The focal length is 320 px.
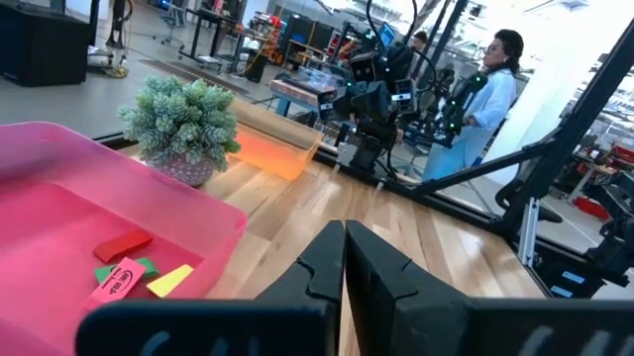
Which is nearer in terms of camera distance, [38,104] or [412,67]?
[412,67]

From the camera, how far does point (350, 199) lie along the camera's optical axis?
2.070 feet

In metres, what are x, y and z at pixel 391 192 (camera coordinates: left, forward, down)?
(-0.171, 0.757, 0.027)

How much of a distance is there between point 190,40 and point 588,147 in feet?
20.289

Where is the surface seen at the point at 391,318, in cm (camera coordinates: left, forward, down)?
(-1.4, 6.2, 2.7)

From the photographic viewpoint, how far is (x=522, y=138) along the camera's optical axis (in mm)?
3881

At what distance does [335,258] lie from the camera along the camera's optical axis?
0.076 m

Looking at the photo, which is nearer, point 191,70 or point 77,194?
point 77,194

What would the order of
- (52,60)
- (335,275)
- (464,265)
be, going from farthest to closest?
(52,60)
(464,265)
(335,275)

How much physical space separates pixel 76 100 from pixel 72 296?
3.372 meters

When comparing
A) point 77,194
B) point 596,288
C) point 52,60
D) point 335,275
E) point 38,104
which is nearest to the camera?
point 335,275

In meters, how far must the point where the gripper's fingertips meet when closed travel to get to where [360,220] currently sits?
0.460

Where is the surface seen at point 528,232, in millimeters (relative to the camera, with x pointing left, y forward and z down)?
(-442, 671, 110)

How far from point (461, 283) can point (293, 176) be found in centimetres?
33.5

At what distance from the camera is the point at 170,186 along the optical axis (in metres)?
0.332

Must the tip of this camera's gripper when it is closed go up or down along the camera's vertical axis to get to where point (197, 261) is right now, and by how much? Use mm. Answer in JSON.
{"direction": "down", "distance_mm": 65}

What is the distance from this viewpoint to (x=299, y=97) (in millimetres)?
1814

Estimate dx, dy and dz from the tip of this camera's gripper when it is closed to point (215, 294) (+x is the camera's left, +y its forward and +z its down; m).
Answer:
(0.109, 0.197, 0.090)

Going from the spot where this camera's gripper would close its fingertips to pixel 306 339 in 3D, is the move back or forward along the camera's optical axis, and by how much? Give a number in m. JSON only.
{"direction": "back", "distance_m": 0.073}

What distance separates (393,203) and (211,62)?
5.378 metres

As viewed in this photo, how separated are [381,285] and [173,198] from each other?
315 mm

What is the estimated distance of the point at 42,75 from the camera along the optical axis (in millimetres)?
2814

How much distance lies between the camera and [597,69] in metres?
0.613

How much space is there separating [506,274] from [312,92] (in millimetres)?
1531

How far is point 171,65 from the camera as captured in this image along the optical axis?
4.972 metres

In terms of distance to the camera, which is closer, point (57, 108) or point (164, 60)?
point (57, 108)

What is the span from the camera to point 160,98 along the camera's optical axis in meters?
0.370
